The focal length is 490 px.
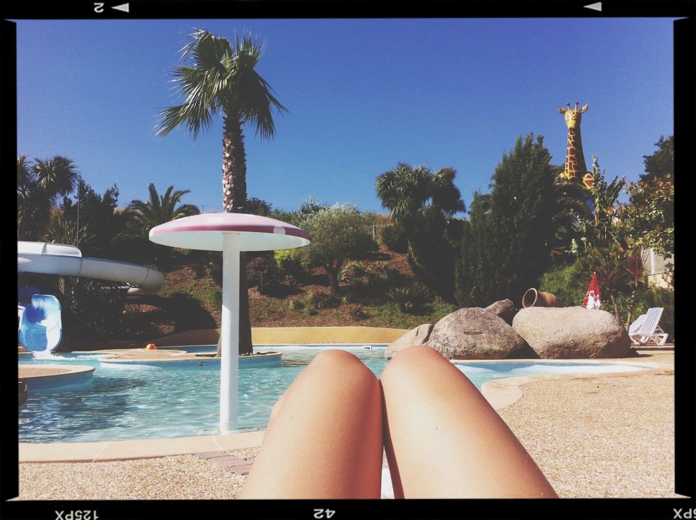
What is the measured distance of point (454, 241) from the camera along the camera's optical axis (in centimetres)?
2052

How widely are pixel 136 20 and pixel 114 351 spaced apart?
49.3 feet

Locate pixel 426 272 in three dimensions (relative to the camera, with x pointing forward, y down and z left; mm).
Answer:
(19719, 512, -3126)

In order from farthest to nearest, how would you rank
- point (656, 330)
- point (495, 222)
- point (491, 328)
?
point (495, 222) > point (656, 330) > point (491, 328)

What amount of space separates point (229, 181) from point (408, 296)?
33.9 feet

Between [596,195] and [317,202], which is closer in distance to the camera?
[596,195]

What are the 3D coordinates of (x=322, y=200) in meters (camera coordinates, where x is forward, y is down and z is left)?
(24.02, -2.88, 1.23)

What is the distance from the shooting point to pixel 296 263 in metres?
20.6

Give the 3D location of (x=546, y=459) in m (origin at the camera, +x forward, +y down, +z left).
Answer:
(2.88, 1.17, -1.16)

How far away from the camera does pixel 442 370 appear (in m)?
0.87

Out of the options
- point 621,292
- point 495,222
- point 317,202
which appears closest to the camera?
point 621,292

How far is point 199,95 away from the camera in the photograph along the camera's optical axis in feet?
37.0

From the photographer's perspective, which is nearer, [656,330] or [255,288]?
[656,330]

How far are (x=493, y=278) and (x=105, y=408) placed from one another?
14.6 metres

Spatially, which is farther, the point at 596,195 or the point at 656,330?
the point at 596,195

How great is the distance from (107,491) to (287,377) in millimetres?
6617

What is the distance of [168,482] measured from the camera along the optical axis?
2404 mm

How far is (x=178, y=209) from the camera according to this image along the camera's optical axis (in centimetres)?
2219

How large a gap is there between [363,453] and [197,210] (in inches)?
897

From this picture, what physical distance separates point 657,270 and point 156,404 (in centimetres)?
1481

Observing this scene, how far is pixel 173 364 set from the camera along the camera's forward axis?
10.6 m

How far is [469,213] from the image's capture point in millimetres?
20344

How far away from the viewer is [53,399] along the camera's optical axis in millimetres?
6582
